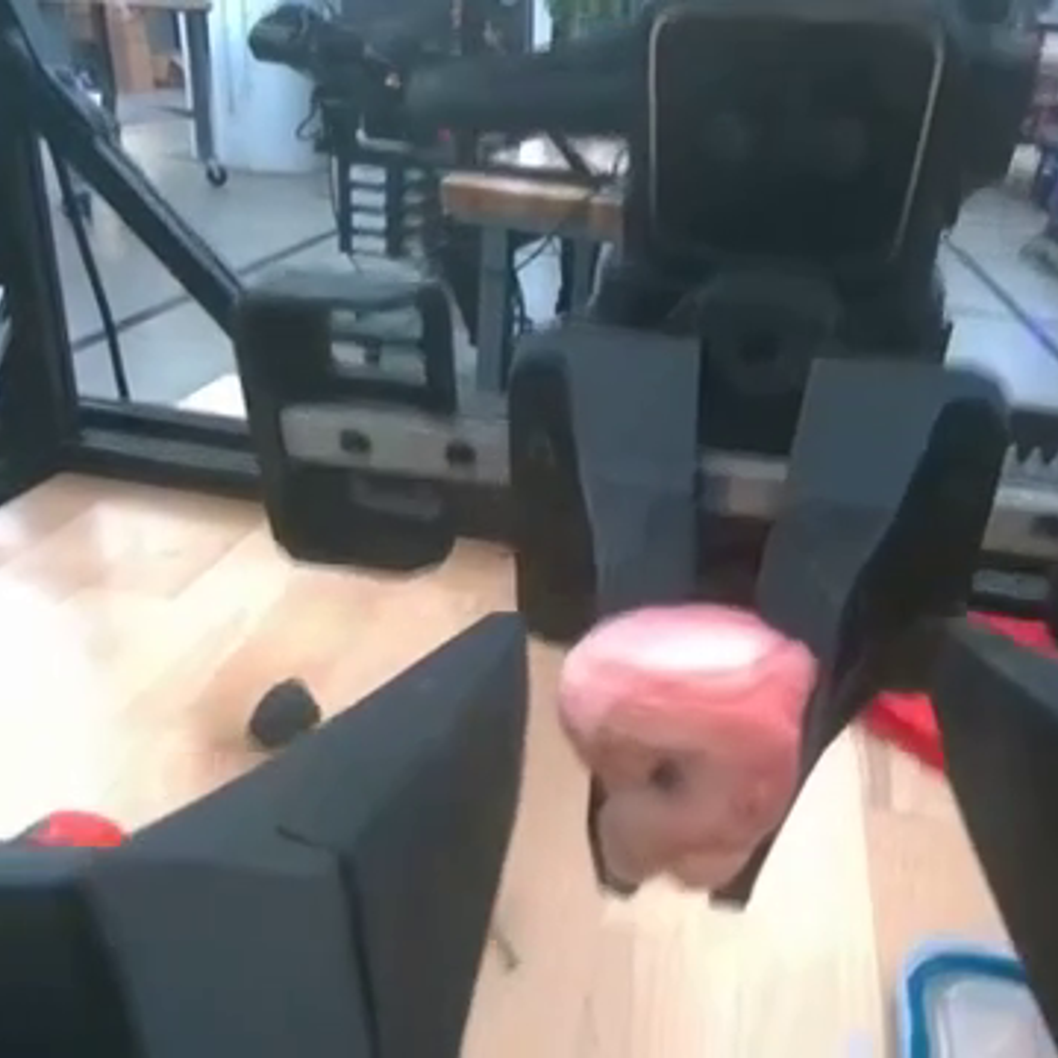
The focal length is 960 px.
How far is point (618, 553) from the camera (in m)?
0.136
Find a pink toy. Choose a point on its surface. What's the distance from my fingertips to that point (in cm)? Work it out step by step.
Where the fingertips would meet: at (726, 687), depth ≈ 10.9 cm
Pink toy: at (686, 680), depth ≈ 9.1 cm
Forward = object depth - fingertip depth = 9.1 - 10.9 = -1.8 cm
Right of the fingertips ≈ -0.6 cm
Down from the fingertips ≈ -0.4 cm
Distance = sqrt(forward^2 + right^2 + down^2) = sqrt((-1.8)^2 + (-0.6)^2 + (-0.4)^2) = 1.9 cm
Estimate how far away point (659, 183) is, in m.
0.169
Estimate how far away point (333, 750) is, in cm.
7.3
